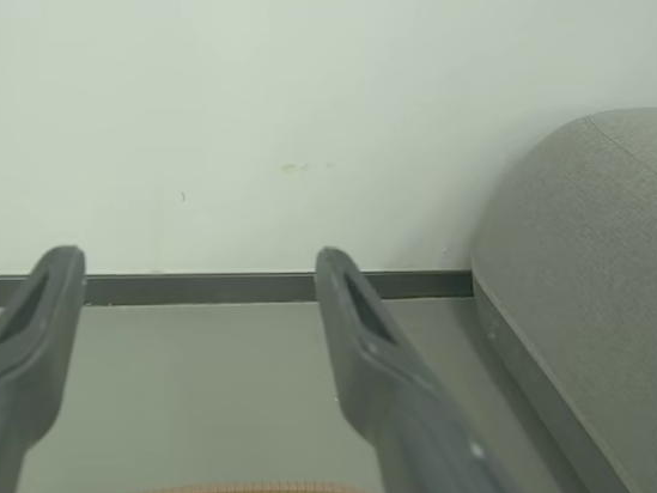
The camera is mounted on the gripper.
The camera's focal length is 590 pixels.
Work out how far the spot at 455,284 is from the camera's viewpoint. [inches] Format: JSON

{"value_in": 35.2}

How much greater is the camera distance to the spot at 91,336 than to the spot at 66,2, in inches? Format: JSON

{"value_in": 7.0}

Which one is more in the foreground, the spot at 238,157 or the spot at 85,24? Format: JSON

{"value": "spot at 85,24"}

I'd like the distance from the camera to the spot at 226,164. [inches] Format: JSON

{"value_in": 26.1}

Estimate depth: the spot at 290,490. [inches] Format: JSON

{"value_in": 17.6}

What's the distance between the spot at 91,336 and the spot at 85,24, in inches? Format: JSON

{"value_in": 14.5}

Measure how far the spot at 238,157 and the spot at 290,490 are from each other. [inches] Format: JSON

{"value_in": 14.4}

